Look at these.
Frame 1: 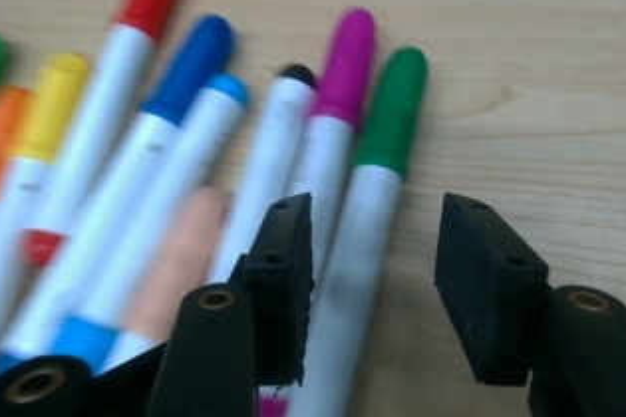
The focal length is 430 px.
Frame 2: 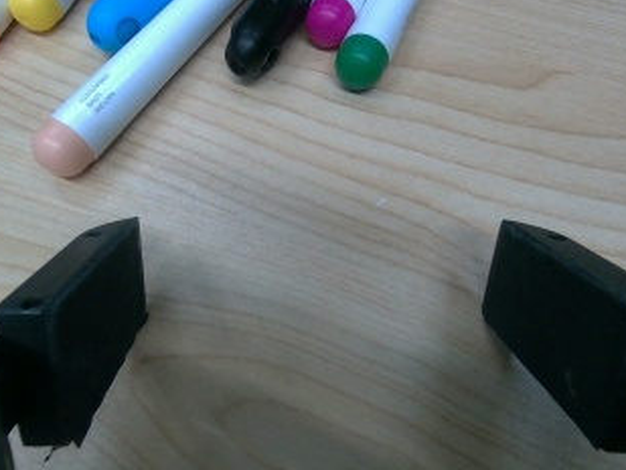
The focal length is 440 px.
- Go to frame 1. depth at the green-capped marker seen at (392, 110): 5 in
